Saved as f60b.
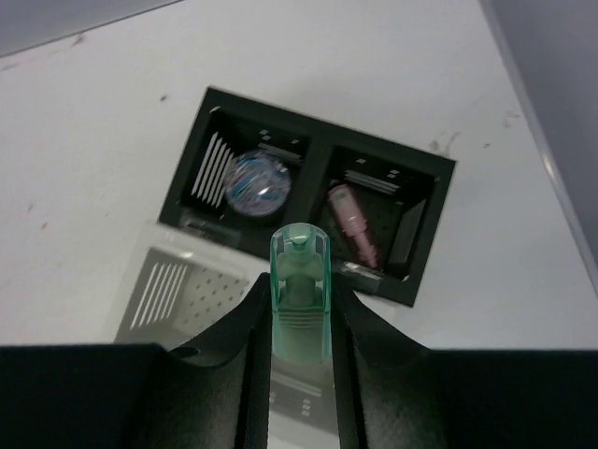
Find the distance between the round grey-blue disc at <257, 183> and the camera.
31.7 centimeters
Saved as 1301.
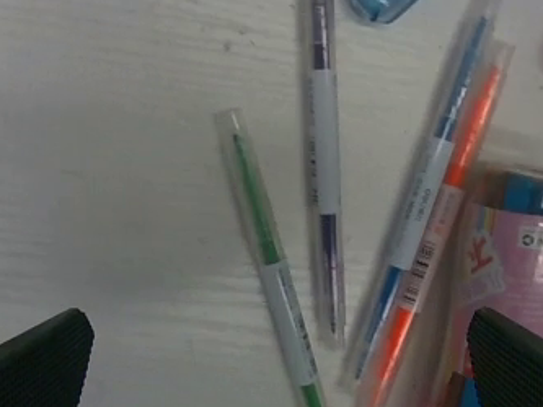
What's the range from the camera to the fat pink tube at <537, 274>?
20.0 centimeters
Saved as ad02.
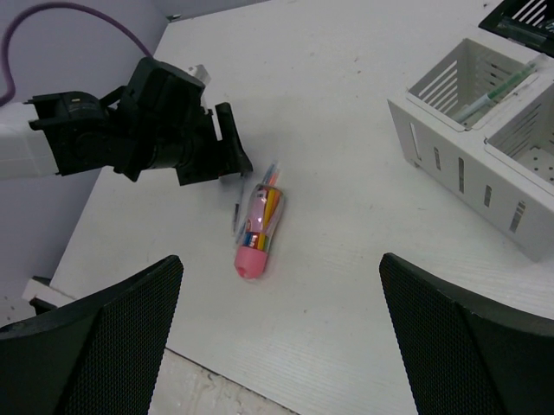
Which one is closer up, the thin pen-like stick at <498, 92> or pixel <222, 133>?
The thin pen-like stick at <498, 92>
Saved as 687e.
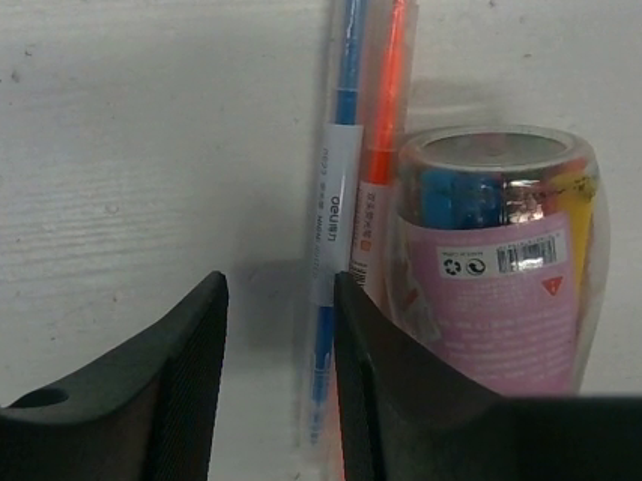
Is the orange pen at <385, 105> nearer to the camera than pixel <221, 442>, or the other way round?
The orange pen at <385, 105>
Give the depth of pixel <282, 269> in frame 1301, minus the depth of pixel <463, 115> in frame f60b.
-16.9 centimeters
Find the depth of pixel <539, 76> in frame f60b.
40.1 centimeters
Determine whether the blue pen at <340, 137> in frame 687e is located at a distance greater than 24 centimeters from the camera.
No
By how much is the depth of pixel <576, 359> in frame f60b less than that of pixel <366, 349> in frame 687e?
6.3 centimeters
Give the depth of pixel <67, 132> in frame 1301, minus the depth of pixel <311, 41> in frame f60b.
-20.4 centimeters
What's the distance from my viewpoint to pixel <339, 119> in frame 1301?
22.2 centimeters
